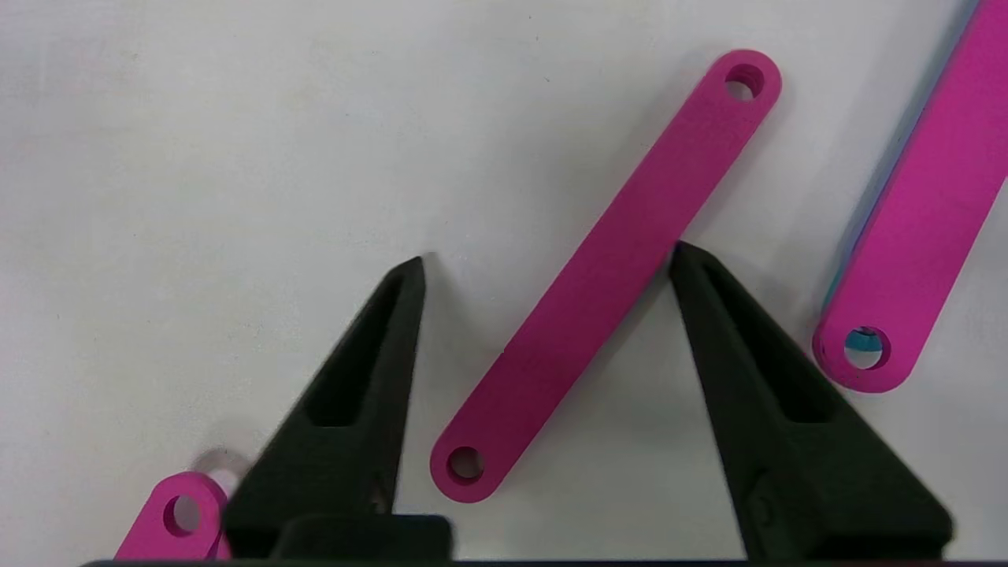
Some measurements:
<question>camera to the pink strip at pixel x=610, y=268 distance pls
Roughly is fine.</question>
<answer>5 inches</answer>
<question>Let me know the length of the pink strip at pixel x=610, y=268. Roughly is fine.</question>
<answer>5 inches</answer>
